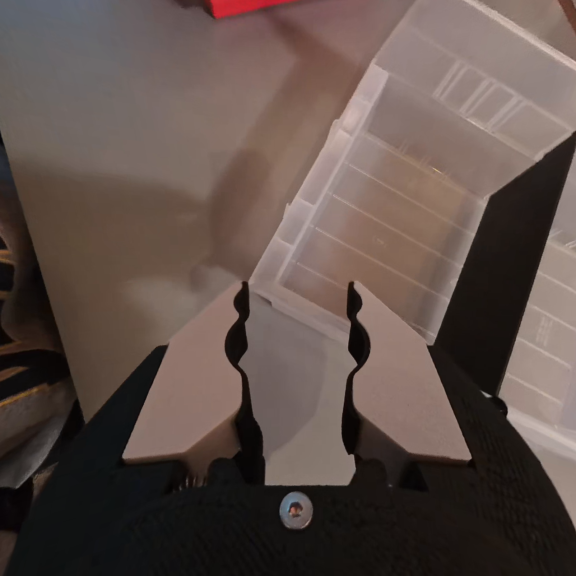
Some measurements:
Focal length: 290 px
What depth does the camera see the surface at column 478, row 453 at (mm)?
about 58 mm
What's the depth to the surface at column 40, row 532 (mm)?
about 49 mm
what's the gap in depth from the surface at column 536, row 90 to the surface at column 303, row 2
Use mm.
about 100 mm
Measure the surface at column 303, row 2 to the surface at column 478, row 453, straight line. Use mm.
about 391 mm
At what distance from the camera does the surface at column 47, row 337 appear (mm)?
about 231 mm
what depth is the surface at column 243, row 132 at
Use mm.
about 259 mm
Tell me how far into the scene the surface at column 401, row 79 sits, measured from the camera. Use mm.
about 229 mm
